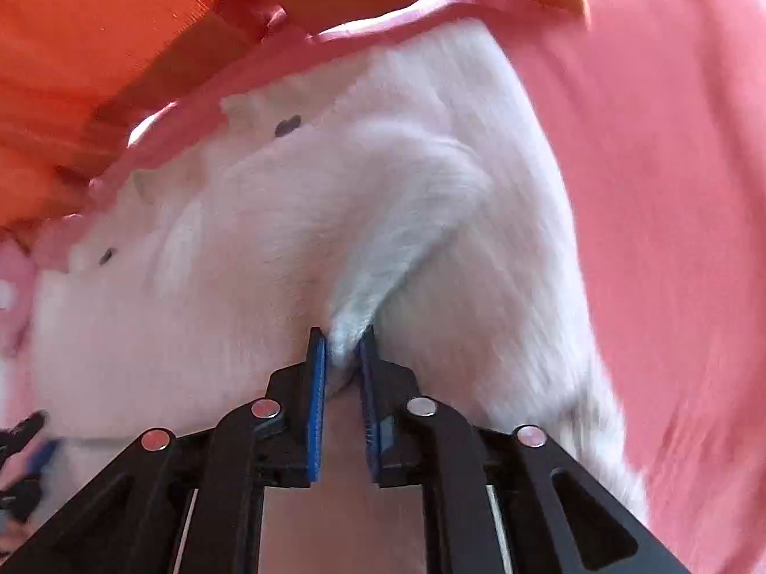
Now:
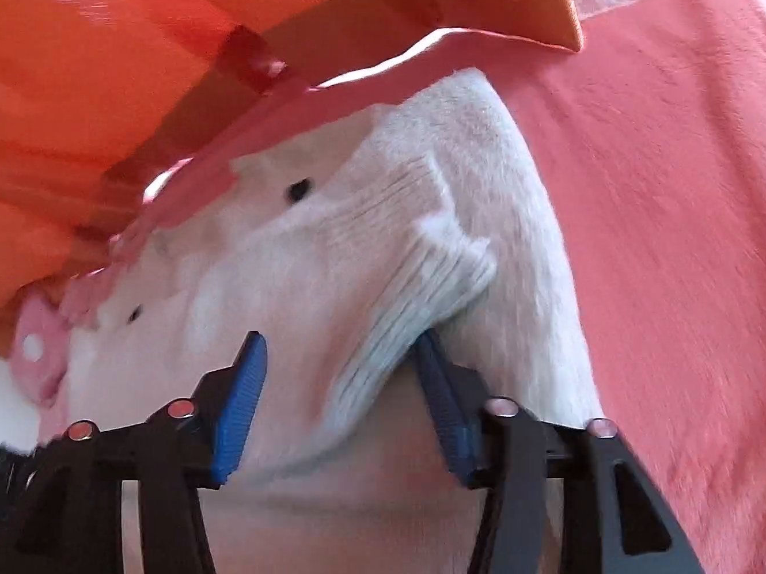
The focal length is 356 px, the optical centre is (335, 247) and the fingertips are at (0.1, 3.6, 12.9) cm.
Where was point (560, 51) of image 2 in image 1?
[565, 16]
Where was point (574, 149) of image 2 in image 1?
[573, 109]
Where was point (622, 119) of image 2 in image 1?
[625, 88]
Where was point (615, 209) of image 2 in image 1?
[610, 169]
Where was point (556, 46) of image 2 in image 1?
[560, 9]
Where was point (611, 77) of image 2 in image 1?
[616, 49]
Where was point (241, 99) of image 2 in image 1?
[237, 45]
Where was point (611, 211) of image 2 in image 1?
[607, 170]
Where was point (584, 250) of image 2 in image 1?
[582, 201]
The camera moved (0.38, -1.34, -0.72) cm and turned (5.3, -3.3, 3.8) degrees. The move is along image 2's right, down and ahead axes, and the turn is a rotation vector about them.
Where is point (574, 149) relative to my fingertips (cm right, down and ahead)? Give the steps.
Match in image 1: (573, 109)
Lens distortion: too large to triangulate
Estimated depth ≈ 15.9 cm
Right of the camera ≈ 13.2 cm
Down from the camera ≈ -5.4 cm
From the fingertips = (right, down, depth) - fingertips = (13.2, -5.4, 15.9) - (0.1, 3.6, 12.9) = (13.1, -9.0, 3.0) cm
Between the fingers? no
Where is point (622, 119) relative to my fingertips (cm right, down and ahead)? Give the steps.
Match in image 1: (625, 88)
Lens distortion: too large to triangulate
Estimated depth ≈ 14.4 cm
Right of the camera ≈ 16.4 cm
Down from the camera ≈ -7.3 cm
From the fingertips = (right, down, depth) - fingertips = (16.4, -7.3, 14.4) - (0.1, 3.6, 12.9) = (16.3, -10.9, 1.5) cm
Between the fingers? no
